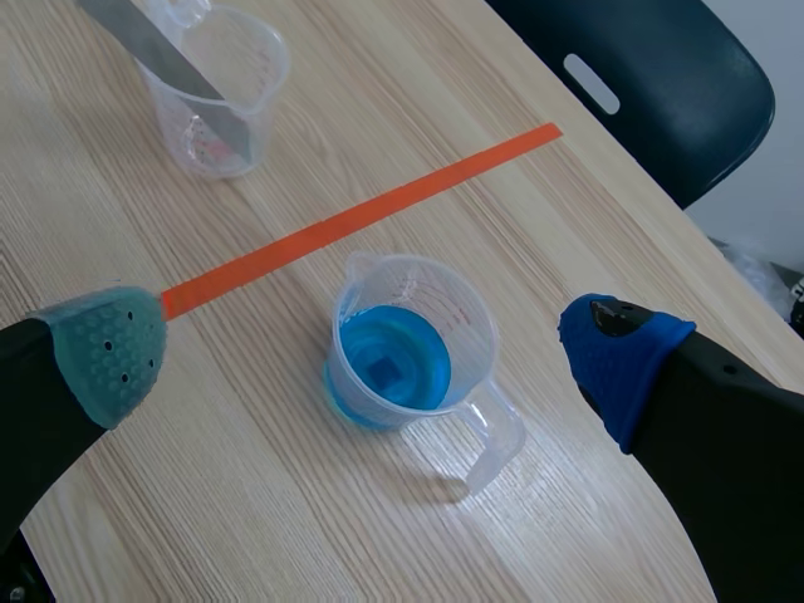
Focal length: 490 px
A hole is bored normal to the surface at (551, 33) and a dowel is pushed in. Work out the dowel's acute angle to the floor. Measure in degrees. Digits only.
1
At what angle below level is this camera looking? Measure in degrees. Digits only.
59
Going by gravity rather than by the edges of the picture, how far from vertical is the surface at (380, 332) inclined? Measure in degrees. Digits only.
56
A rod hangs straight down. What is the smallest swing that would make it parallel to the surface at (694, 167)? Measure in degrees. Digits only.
21
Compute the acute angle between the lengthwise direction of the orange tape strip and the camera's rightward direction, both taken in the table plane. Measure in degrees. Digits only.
38
